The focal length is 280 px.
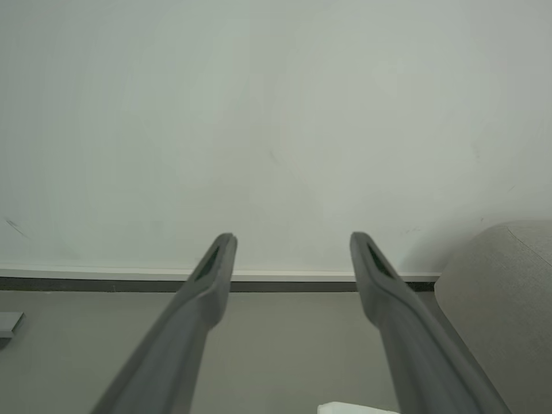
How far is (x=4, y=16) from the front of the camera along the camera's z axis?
36.3 cm

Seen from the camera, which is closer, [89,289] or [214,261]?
[214,261]

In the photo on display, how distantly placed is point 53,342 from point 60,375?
0.242 feet

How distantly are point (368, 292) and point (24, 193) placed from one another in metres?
0.623

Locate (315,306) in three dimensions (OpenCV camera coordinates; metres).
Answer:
(0.100, 0.248, 0.685)

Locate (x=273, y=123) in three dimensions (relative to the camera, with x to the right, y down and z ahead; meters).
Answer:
(-0.004, -0.142, 0.488)

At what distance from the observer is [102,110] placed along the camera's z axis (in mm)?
440

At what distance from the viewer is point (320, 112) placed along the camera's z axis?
487 mm

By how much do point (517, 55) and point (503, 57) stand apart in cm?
2.9

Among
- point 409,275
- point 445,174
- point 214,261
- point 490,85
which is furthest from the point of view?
point 409,275

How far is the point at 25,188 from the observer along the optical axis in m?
0.486

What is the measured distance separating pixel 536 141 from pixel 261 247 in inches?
25.29

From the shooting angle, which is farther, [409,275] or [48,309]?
[409,275]

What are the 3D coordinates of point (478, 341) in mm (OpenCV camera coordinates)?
(386, 257, 497)

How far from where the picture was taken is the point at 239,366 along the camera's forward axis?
53.1 centimetres

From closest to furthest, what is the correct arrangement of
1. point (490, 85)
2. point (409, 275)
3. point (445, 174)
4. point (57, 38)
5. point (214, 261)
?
point (214, 261) → point (57, 38) → point (490, 85) → point (445, 174) → point (409, 275)

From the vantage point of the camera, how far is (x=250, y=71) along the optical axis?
440 mm

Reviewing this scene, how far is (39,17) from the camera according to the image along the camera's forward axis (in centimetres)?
37.1

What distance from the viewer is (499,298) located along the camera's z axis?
0.467 metres

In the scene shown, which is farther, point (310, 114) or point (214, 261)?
point (310, 114)

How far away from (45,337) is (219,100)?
1.793ft

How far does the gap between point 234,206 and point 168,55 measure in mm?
274

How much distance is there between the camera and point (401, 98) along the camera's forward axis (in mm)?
492
